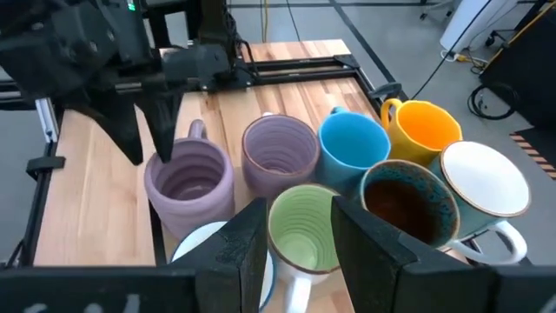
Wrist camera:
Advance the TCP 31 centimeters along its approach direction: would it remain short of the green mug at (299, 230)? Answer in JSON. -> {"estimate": false}
